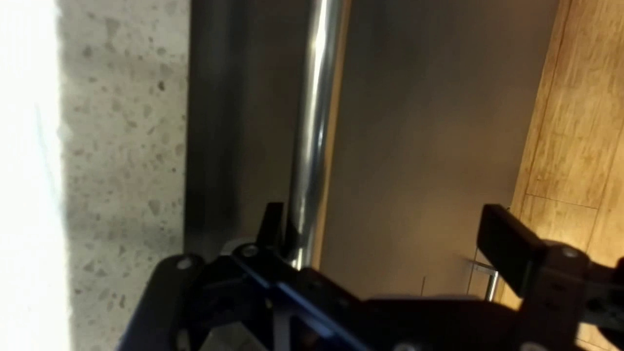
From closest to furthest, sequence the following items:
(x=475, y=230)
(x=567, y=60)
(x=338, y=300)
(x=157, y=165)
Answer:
(x=338, y=300) → (x=157, y=165) → (x=475, y=230) → (x=567, y=60)

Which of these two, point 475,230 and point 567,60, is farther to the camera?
point 567,60

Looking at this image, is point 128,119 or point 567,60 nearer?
point 128,119

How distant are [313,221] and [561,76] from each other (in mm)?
863

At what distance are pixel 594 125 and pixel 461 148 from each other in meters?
0.548

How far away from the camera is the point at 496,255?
145mm

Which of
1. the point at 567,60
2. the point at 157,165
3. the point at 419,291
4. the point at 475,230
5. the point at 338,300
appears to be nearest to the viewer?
the point at 338,300

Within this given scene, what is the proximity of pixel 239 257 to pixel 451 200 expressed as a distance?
35.6 cm

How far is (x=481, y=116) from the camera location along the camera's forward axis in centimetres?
43.8

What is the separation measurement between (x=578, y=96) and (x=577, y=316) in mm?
865

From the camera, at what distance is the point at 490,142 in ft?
1.659

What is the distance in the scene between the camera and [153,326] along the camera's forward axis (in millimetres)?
83

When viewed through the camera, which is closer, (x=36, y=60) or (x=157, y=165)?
(x=36, y=60)

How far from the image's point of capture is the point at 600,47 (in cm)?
73.0

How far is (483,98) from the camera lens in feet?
1.390

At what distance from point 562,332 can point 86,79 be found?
0.428 ft

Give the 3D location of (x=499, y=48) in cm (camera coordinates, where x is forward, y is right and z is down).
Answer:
(43.2, 22.3, -15.5)

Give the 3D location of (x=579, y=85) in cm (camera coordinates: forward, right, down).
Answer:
(75.6, 56.1, -19.4)

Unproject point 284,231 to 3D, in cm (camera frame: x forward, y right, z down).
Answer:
(14.6, -1.2, 2.2)

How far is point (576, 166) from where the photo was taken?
0.771m

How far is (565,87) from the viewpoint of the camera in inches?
30.40

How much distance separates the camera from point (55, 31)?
3.55 inches

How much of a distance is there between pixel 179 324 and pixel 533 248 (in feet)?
0.378
